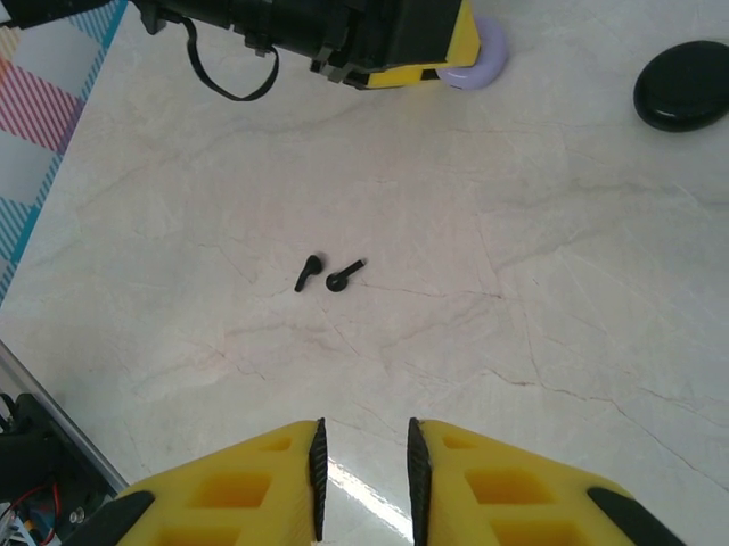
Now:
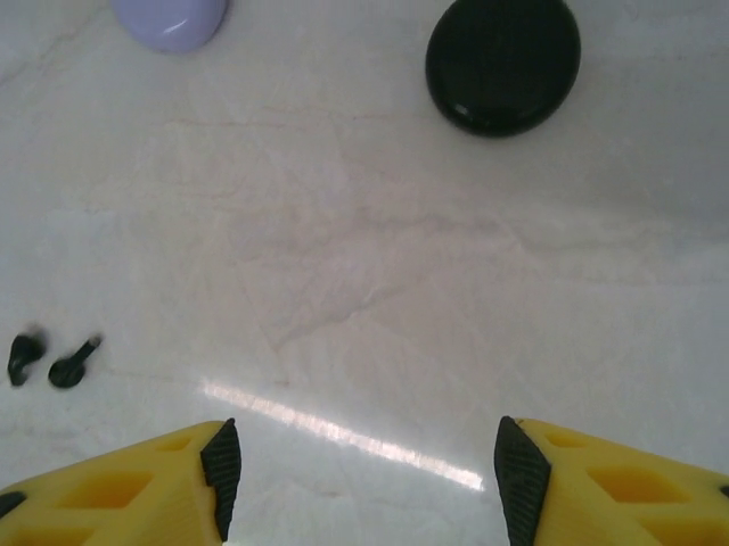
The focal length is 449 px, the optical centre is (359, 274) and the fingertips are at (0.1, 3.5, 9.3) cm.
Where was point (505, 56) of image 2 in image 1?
[692, 79]
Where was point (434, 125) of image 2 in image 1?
[634, 129]
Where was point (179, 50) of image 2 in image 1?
[467, 88]
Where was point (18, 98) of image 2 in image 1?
[353, 120]
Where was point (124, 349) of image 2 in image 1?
[380, 269]
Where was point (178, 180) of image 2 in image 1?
[447, 163]
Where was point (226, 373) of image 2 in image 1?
[453, 288]
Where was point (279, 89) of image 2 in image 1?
[527, 112]
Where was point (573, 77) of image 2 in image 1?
out of view
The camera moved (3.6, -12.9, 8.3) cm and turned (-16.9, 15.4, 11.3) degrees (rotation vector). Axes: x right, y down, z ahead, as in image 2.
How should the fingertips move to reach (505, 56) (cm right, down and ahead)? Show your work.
Match in image 1: (692, 79)
Lens distortion: small
Without the rotation = (692, 79) rotated by (16.9, -15.4, -11.3) degrees = (521, -118)
Disparity in y = -118 - 56 = -174 px
Pixels from centre = -118 - 274 = -392 px
Depth = (focal length * move down - pixels from centre * move ahead) / disparity = (449 * (-12.9) - (-392) * 8.3) / (-174) = (-5792.1 - (-3253.6)) / (-174) = -2538.5 / (-174) = 14.6 cm
Right of the camera = (x - centre x) * depth / focal length = (505 - 359) * 14.6 / 449 = 4.7 cm
Down from the camera = (y - centre y) * depth / focal length = (56 - 274) * 14.6 / 449 = -7.1 cm
From the fingertips = (right, down, depth) - fingertips = (4.7, -7.1, 14.6) - (0.1, 3.5, 9.3) = (4.6, -10.6, 5.3) cm
Between the fingers? no
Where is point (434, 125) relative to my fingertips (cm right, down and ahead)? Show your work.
Match in image 1: (634, 129)
Lens distortion: small
Without the rotation = (634, 129) rotated by (16.9, -15.4, -11.3) degrees = (472, -54)
Disparity in y = -54 - 125 = -179 px
Pixels from centre = -54 - 274 = -328 px
Depth = (focal length * move down - pixels from centre * move ahead) / disparity = (449 * (-12.9) - (-328) * 8.3) / (-179) = (-5792.1 - (-2722.4)) / (-179) = -3069.7 / (-179) = 17.1 cm
Right of the camera = (x - centre x) * depth / focal length = (434 - 359) * 17.1 / 449 = 2.9 cm
Down from the camera = (y - centre y) * depth / focal length = (125 - 274) * 17.1 / 449 = -5.7 cm
From the fingertips = (right, down, depth) - fingertips = (2.9, -5.7, 17.1) - (0.1, 3.5, 9.3) = (2.8, -9.2, 7.8) cm
Between the fingers? no
